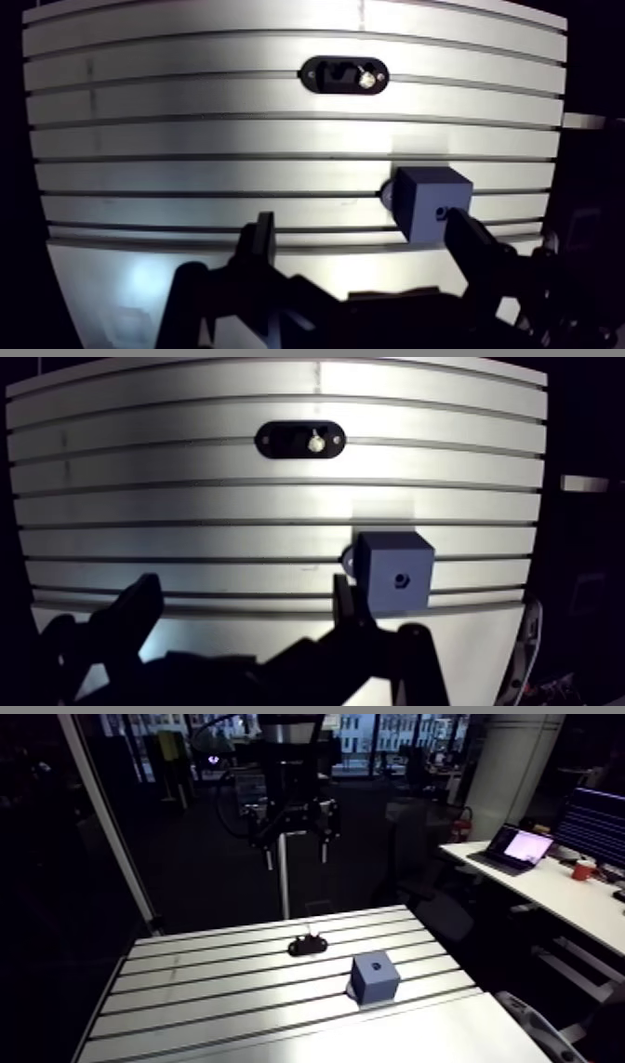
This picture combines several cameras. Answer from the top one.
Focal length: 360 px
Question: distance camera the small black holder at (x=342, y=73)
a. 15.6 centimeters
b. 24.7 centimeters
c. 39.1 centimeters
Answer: c

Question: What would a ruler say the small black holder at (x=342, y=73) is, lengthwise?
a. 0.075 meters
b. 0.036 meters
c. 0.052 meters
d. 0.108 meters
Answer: d

